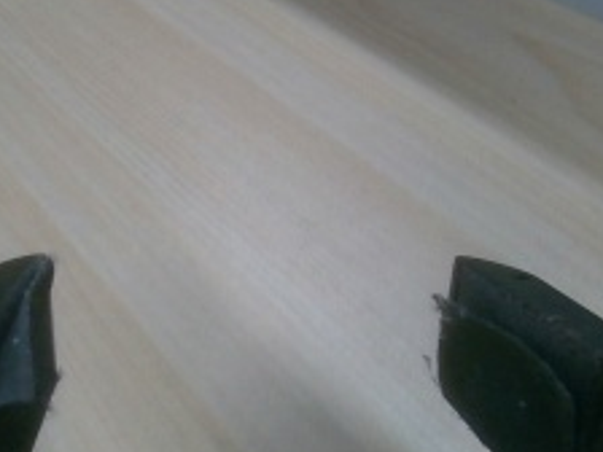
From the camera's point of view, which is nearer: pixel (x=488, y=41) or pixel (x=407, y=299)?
pixel (x=407, y=299)
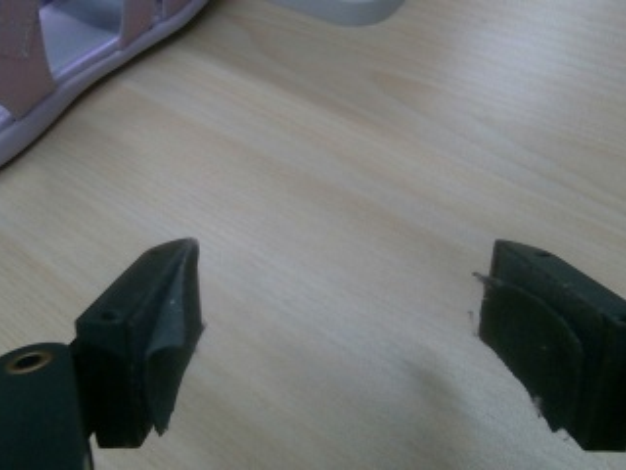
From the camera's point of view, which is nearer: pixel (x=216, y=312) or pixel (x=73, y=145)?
pixel (x=216, y=312)
